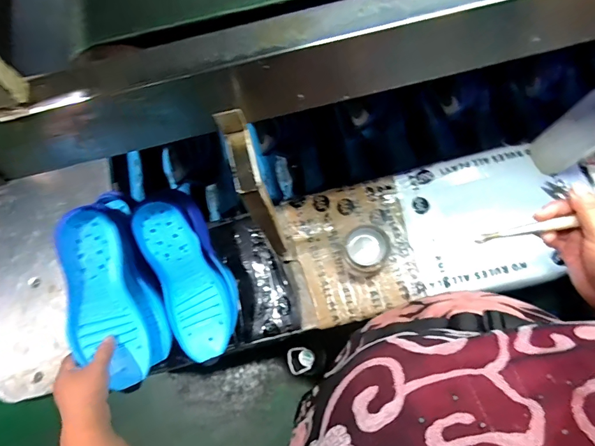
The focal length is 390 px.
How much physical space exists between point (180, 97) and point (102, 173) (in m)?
0.523

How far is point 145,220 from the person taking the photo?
0.606 m

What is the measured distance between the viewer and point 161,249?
615 millimetres

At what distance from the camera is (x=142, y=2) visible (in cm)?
37.3

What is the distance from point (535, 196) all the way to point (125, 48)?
28.60 inches

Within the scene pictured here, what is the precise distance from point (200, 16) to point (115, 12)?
0.083 m

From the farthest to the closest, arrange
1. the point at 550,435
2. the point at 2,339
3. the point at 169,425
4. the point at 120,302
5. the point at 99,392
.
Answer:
1. the point at 169,425
2. the point at 2,339
3. the point at 120,302
4. the point at 99,392
5. the point at 550,435

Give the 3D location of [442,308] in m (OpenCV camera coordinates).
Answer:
(0.155, 0.091, 0.415)

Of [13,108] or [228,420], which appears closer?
[13,108]

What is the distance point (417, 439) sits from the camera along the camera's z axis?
21.1 cm

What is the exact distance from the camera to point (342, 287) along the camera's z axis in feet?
2.305

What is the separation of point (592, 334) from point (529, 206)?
1.774ft

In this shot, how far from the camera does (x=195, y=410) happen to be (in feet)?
4.320

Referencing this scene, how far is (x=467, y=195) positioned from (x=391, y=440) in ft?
2.040

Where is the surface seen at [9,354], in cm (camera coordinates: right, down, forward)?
(-51.7, 23.7, 70.1)

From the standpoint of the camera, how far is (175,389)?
4.365ft

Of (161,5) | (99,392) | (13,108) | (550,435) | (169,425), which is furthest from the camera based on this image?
(169,425)

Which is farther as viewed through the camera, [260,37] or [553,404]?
[260,37]

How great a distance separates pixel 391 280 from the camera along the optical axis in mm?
708

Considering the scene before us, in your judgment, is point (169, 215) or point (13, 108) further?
point (169, 215)

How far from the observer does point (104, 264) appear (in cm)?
58.9

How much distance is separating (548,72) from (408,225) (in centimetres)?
47.2

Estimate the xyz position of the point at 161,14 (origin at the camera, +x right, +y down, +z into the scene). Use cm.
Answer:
(-12.8, -19.6, 36.8)
